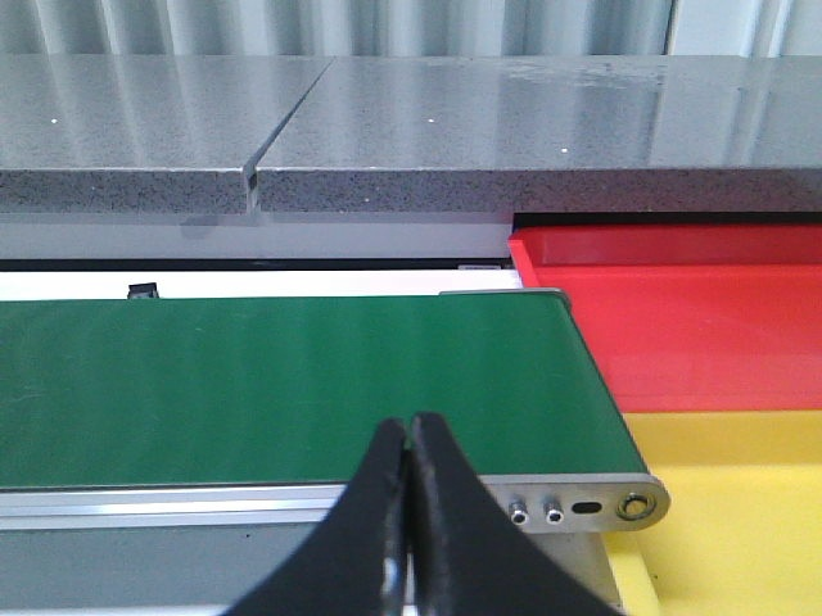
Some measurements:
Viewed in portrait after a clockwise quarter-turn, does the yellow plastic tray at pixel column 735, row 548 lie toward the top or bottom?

bottom

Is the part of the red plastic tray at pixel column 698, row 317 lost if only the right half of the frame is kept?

no

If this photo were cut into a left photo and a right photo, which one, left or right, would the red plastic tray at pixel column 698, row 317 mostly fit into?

right

